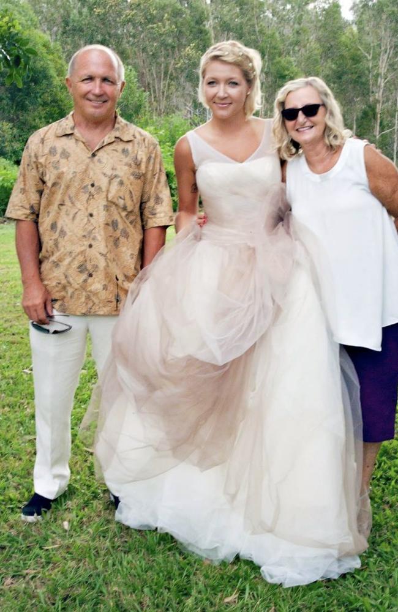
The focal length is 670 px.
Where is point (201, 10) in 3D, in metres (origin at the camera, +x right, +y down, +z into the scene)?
(0.18, -19.49, 44.16)

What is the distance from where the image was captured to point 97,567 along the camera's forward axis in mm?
3227

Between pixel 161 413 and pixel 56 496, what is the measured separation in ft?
3.22

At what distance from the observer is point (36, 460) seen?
377cm

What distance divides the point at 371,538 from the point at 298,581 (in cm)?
60

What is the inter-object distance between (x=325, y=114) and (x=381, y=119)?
42.8 metres

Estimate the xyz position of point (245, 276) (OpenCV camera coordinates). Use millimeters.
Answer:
(232, -146, 3355)

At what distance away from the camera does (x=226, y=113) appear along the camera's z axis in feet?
11.5

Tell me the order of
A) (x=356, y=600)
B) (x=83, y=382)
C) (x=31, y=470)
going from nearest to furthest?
1. (x=356, y=600)
2. (x=31, y=470)
3. (x=83, y=382)

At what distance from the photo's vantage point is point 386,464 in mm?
4254

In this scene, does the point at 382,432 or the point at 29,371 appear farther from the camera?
the point at 29,371

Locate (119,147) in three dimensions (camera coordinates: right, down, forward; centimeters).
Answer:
(-40, -80, 336)

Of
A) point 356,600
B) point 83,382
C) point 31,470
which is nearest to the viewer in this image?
point 356,600

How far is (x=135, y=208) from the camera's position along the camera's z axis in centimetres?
342

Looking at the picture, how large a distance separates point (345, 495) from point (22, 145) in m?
25.8

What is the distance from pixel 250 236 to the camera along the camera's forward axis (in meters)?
3.50

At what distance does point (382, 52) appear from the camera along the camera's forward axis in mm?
42188

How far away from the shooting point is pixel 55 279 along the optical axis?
135 inches

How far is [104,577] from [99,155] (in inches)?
80.3

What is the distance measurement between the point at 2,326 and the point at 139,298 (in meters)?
4.37

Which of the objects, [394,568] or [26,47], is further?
[26,47]

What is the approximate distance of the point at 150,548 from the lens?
3.35m
